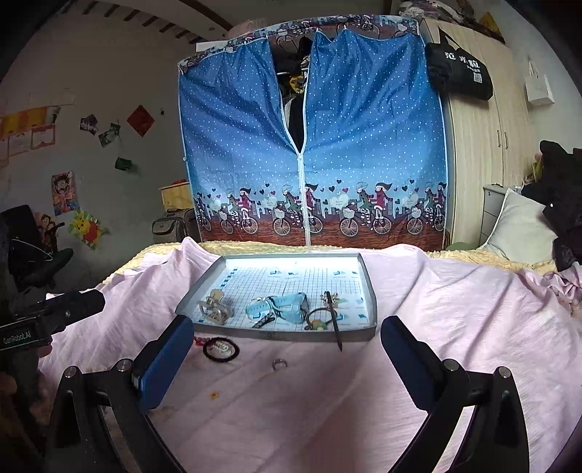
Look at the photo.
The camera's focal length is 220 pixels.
Is the pink sheet seen at x=455, y=309 more distant from the camera than 71 cm?
A: No B: Yes
A
Can you estimate how far the dark stick seen at x=334, y=317 is from the blue fabric wardrobe seen at x=313, y=146?
A: 31.0 cm B: 64.8 cm C: 93.8 cm D: 44.8 cm
C
Guess how far the dark stick seen at x=334, y=317 is from the lens.
A: 7.8 cm B: 32.4 cm C: 3.9 cm D: 15.9 cm
B
Work out how far the grey tray seen at x=369, y=293 is from the camera's viewpoint.
A: 21.9 cm B: 38.4 cm
B
What is the depth value of the blue fabric wardrobe seen at x=313, y=146?
A: 101.7 cm B: 52.2 cm
A
camera to pixel x=240, y=291 distance pls
A: 29.0 cm B: 46.0 cm
B
Tell which is farther away: pixel x=407, y=362 or pixel x=335, y=64.
A: pixel x=335, y=64 B: pixel x=407, y=362
A
If you measured straight from pixel x=277, y=237 to the grey tray seen at x=369, y=293 with a ruler, what would you get?
A: 283.4 cm B: 90.8 cm C: 51.4 cm D: 160.4 cm
B
